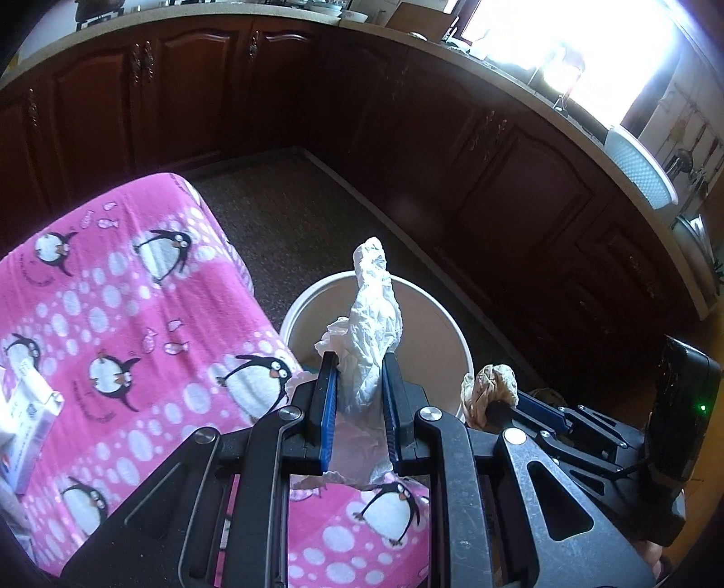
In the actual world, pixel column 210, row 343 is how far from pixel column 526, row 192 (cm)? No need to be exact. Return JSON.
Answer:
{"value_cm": 89}
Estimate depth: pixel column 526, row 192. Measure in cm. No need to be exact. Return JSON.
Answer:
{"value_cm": 71}
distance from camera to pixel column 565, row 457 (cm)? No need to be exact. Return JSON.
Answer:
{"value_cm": 10}
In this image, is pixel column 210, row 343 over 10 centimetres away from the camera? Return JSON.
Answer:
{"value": true}
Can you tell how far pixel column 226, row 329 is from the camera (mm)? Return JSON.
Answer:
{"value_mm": 201}
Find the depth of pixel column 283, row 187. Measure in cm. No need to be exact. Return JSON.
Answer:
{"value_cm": 119}
